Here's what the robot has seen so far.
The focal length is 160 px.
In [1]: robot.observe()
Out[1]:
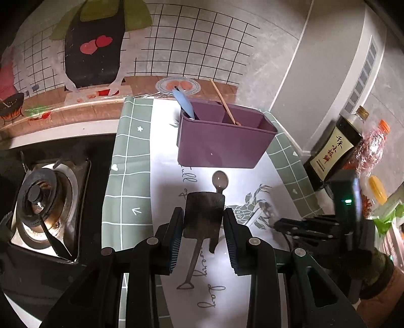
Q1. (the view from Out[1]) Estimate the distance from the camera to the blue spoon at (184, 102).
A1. 0.236 m.

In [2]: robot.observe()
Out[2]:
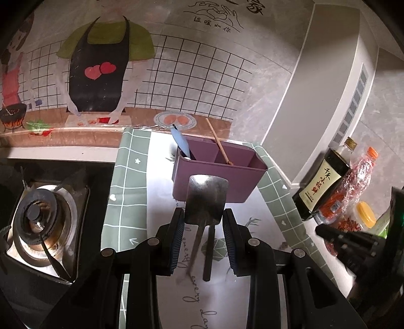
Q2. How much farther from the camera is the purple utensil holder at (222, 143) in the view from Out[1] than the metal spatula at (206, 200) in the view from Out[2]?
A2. 0.161 m.

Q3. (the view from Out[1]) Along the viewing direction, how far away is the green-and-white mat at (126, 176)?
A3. 0.252 m.

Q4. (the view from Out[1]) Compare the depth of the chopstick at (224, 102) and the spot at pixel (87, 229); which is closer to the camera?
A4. The spot at pixel (87, 229).

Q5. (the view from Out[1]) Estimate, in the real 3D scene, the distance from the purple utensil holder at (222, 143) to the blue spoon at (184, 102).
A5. 0.099 m.

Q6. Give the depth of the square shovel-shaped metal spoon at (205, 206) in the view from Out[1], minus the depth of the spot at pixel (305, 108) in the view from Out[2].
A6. -0.234 m.

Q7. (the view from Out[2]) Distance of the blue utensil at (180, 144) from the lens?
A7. 0.268 m.

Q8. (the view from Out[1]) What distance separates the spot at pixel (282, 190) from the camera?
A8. 0.325 m.

